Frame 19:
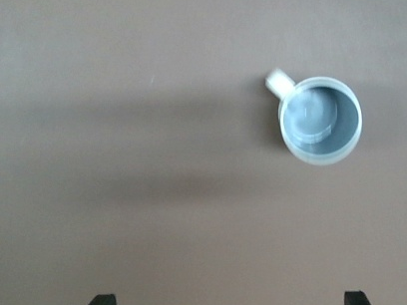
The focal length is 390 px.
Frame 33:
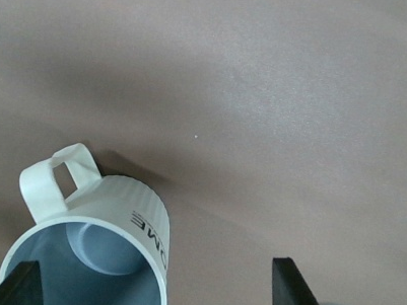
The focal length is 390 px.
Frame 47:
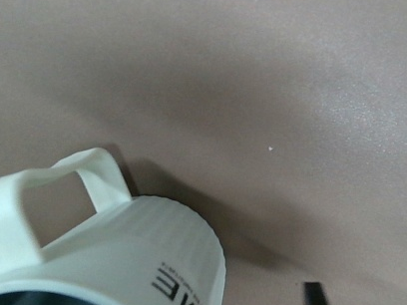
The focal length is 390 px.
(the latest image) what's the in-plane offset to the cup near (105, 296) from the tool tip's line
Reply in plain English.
Move the gripper 0.030 m to the left and 0.030 m up.
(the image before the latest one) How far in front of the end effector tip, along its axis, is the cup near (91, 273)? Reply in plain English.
Roughly 0.095 m.
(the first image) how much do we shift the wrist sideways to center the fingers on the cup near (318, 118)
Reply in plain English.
Best guess: 0.087 m to the right.
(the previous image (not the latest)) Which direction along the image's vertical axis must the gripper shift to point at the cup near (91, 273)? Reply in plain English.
That's a move down.
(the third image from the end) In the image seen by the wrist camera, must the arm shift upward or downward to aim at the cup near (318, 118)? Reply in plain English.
Up, as the camera sees it.
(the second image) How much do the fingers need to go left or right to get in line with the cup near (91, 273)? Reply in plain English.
Close to 0.051 m to the left.
